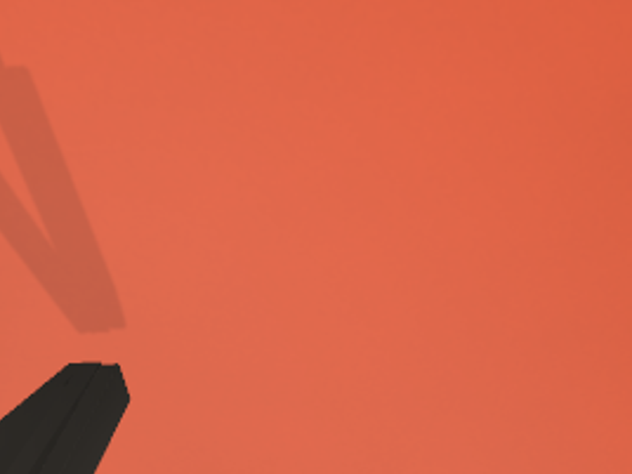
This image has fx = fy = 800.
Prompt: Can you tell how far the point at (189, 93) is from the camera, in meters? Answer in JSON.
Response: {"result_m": 0.086}

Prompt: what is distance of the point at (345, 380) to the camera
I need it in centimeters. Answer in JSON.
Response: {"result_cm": 10.2}

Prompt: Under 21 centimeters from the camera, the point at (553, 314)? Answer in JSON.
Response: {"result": true}

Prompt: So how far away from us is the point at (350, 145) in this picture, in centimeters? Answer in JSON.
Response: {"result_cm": 8.6}

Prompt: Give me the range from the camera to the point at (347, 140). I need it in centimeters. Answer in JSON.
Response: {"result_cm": 8.6}

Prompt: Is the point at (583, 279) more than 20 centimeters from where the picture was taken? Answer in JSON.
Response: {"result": false}

